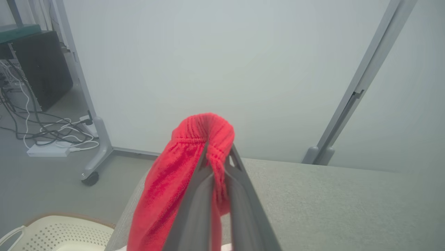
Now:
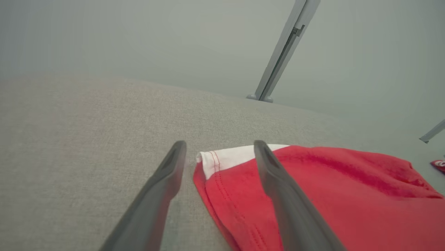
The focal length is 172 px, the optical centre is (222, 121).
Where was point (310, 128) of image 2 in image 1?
[389, 205]
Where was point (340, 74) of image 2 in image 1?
[405, 125]
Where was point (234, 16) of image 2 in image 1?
[298, 89]
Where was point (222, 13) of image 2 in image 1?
[288, 88]
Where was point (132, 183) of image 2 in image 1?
out of view
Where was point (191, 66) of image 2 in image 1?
[259, 127]
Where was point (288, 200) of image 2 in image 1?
on the gripper
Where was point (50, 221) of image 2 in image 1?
out of view
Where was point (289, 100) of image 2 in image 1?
[352, 150]
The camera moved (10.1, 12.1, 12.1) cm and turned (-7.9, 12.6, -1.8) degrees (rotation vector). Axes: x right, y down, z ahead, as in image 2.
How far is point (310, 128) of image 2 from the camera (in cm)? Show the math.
In image 1: (389, 205)
Lens distortion: too large to triangulate
Estimated depth ≈ 31.5 cm
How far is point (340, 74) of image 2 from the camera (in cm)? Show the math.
In image 1: (405, 125)
Lens distortion: too large to triangulate
Estimated depth ≈ 66.3 cm
